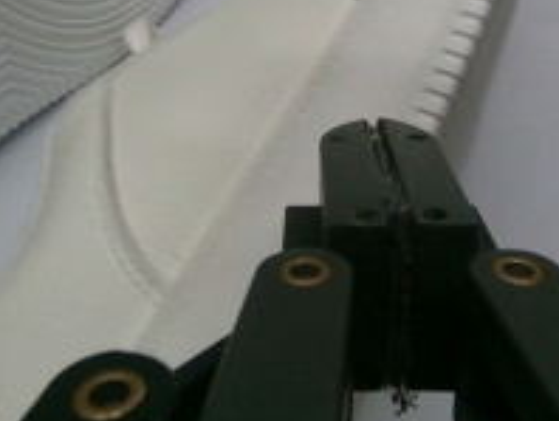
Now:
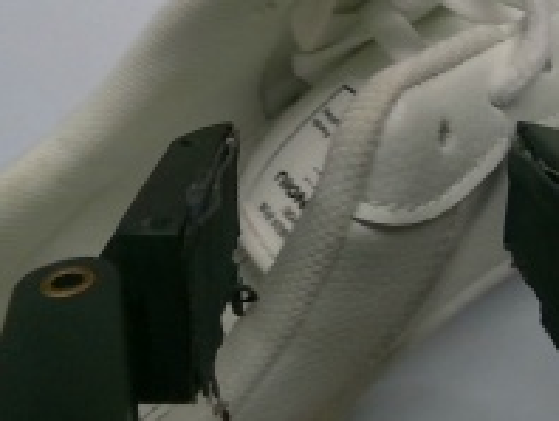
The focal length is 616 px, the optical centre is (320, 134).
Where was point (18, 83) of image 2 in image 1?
out of view
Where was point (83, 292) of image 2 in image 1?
on the gripper
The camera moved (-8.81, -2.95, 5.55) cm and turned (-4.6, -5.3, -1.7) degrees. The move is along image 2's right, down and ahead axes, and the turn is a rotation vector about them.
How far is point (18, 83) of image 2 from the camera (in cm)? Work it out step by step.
Same point in image 1: out of view, so can't triangulate
Depth by eye ~ 25.4 cm
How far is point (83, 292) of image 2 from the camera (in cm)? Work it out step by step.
Same point in image 1: it moves with the camera, so can't triangulate
Depth by eye ~ 6.6 cm
